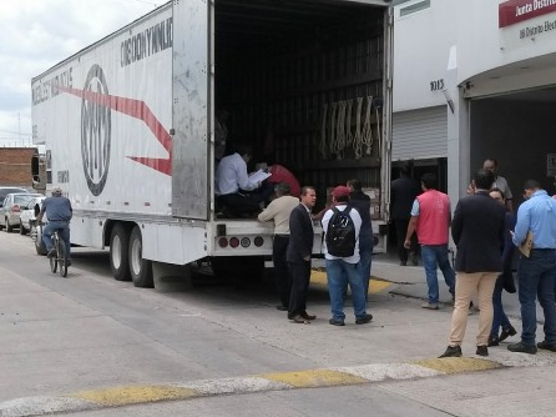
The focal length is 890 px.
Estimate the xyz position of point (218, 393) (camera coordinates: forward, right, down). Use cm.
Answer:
(716, -48, 150)

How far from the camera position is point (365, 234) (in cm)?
1087

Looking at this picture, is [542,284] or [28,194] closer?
[542,284]

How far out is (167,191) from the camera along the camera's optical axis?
41.4 feet

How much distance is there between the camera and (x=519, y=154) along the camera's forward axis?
16470 millimetres

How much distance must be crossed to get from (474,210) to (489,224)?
0.20 m

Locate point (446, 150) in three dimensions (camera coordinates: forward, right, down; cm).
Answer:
(1680, 313, -106)

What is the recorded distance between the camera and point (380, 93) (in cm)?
1288

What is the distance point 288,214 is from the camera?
11.7m

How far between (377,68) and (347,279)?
3524mm

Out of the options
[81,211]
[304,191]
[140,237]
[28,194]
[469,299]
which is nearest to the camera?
[469,299]

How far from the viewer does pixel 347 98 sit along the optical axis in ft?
44.6

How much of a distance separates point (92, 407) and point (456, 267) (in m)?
4.13

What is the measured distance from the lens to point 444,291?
13.9 meters

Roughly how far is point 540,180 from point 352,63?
5.25 metres

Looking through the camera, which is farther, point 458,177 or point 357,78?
point 458,177

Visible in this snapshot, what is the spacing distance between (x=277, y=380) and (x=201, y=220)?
4.27 metres

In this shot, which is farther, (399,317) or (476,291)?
(399,317)

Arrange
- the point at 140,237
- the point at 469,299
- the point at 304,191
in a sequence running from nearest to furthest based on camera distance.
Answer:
the point at 469,299 < the point at 304,191 < the point at 140,237

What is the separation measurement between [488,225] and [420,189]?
8.15 meters

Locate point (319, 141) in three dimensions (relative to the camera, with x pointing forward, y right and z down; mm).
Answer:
(14252, 655, -1047)

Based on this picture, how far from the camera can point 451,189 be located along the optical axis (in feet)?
52.0

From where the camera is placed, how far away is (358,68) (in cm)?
1335
